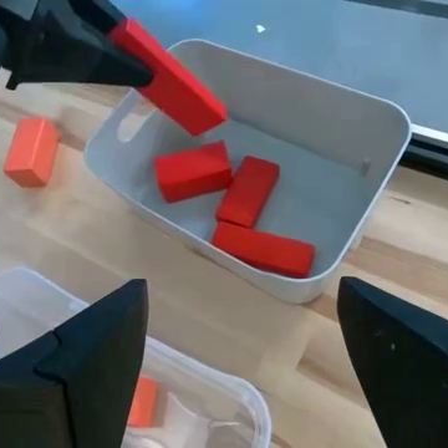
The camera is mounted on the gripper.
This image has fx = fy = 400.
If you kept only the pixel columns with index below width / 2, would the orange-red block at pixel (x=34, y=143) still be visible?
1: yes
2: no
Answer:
1
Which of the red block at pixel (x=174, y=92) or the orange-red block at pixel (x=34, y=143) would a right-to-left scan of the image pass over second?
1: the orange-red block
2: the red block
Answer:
1
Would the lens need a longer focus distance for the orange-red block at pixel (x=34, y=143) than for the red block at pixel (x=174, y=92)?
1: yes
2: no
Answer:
1
